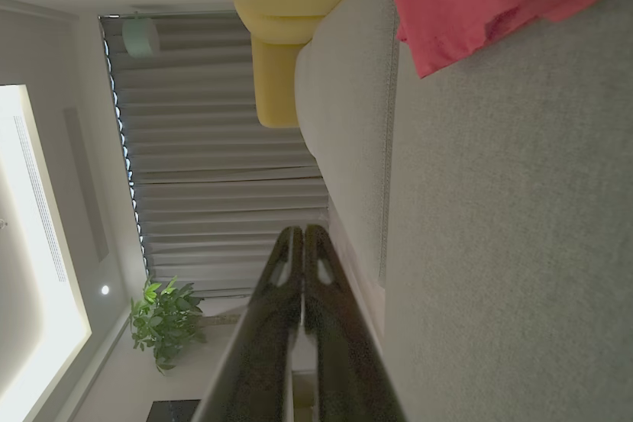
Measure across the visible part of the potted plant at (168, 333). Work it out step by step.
True span ≈ 68.8 cm
Edges: (162, 289), (173, 367)
Apparent span = √((173 - 162)² + (367 - 289)²) = 79 px
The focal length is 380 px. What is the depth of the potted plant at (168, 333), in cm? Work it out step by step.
Depth = focal length · true span / apparent span = 380 · 68.8 / 79 = 330.9 cm
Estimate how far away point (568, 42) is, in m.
0.138
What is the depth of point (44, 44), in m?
2.829
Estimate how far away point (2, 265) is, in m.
2.575
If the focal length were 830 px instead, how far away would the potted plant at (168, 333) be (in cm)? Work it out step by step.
Depth = focal length · true span / apparent span = 830 · 68.8 / 79 = 722.8 cm
